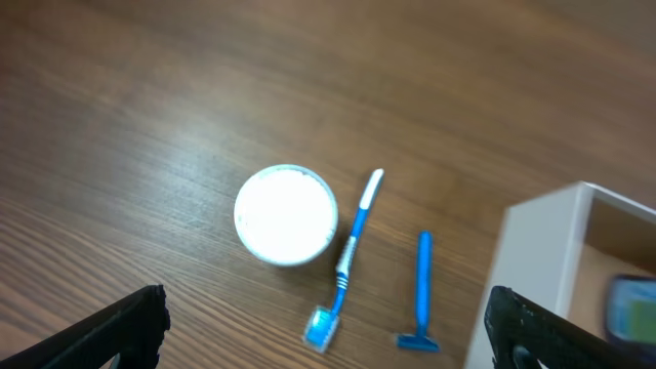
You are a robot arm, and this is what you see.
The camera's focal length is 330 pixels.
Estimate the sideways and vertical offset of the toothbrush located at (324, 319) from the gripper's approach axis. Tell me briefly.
Shift 3 mm to the left and 177 mm down.

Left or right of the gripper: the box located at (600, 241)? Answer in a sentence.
To bring the tool in line with the box, nudge it right.

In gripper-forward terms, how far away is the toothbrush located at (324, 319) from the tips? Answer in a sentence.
The approach-axis offset between the TCP and the toothbrush located at (324, 319) is 153 mm.

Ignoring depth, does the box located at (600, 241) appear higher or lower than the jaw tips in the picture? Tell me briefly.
The box located at (600, 241) is higher in the picture.

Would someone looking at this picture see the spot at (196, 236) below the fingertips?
No.

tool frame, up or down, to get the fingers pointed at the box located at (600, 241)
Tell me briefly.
It's down.

